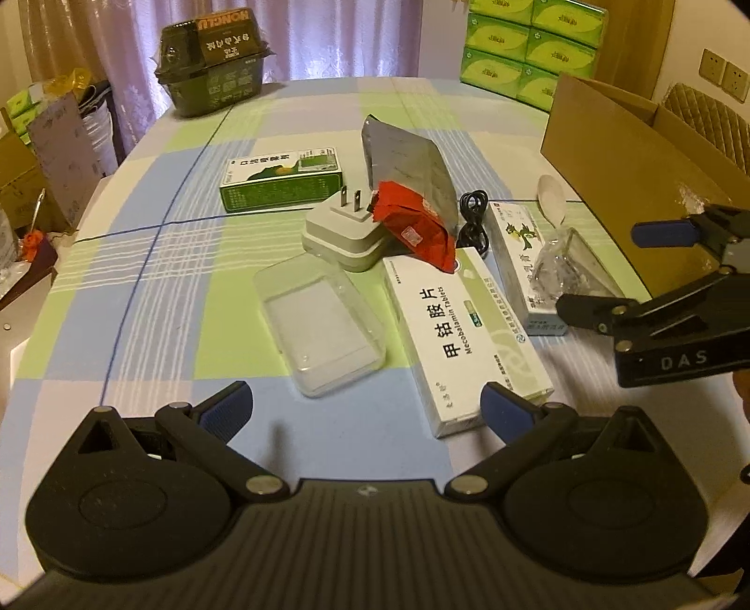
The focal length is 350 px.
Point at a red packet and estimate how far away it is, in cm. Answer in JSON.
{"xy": [410, 217], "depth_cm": 21.8}
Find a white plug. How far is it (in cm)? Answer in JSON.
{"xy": [340, 227], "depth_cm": 25.2}
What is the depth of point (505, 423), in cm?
11.2
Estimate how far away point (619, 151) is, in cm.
26.2
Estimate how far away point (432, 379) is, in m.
0.177
